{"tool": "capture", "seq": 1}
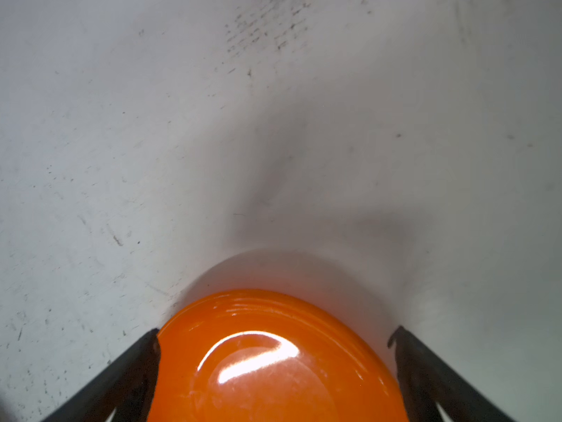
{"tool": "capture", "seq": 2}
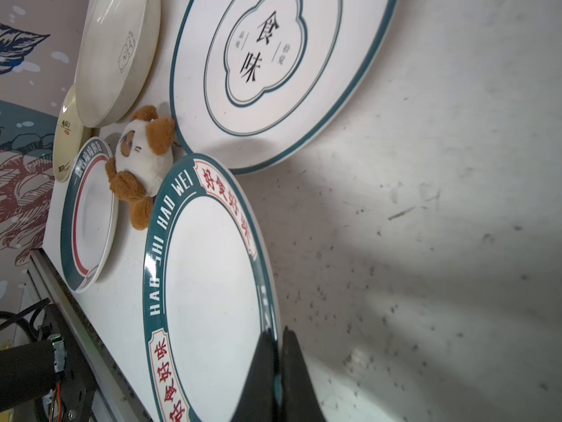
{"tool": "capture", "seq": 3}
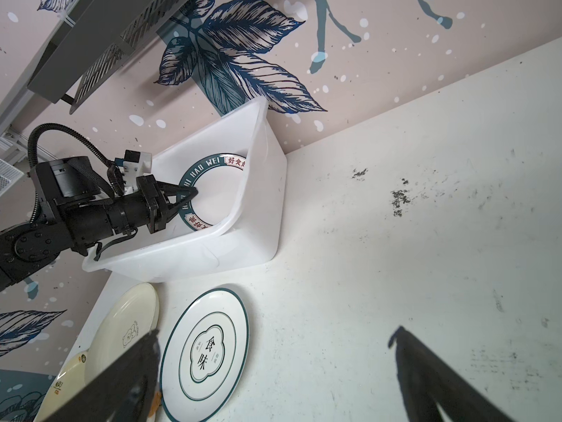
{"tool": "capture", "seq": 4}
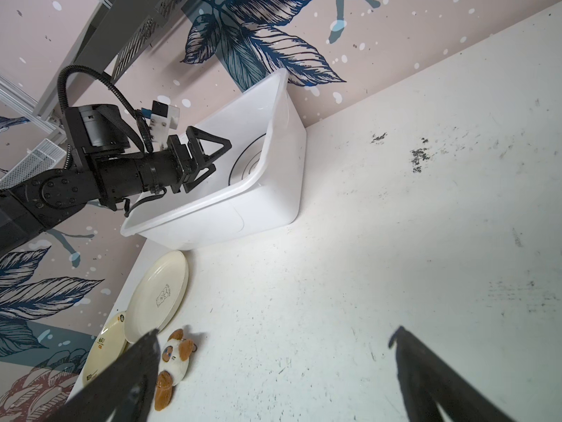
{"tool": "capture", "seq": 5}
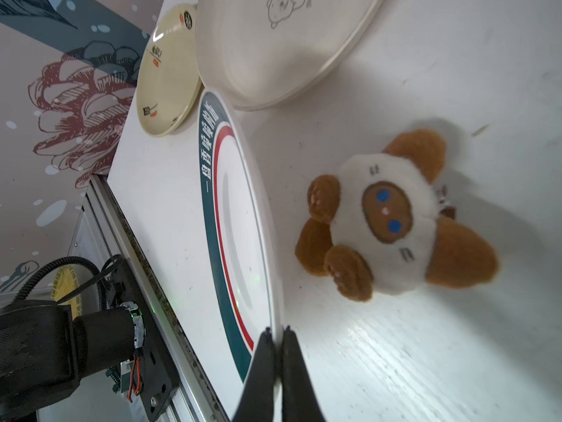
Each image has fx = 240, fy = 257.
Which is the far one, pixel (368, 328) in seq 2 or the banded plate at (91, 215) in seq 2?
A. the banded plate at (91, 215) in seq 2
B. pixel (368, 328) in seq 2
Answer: A
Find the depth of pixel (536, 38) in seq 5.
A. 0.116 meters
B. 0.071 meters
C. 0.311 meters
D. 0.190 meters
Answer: A
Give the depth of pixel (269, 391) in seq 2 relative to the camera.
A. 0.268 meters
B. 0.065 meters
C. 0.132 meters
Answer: B
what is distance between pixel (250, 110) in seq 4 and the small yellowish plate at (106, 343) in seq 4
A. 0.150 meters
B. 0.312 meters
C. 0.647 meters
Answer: C
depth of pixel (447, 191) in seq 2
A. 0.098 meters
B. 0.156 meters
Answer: A
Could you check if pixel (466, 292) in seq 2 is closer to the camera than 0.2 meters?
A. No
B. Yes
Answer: B
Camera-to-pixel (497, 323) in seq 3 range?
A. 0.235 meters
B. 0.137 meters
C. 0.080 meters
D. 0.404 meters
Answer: A
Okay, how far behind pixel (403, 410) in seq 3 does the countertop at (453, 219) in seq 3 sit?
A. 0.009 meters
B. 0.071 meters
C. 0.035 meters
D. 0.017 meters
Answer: B
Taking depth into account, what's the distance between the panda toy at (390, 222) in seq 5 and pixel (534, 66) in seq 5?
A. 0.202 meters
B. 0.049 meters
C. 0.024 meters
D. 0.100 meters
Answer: D
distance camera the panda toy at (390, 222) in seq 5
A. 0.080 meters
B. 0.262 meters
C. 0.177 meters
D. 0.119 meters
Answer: D
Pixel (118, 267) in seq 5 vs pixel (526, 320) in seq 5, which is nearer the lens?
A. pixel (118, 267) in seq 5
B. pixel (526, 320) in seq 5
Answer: B
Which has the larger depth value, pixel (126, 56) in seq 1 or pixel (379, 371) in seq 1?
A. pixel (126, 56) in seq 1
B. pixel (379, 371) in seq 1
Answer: A
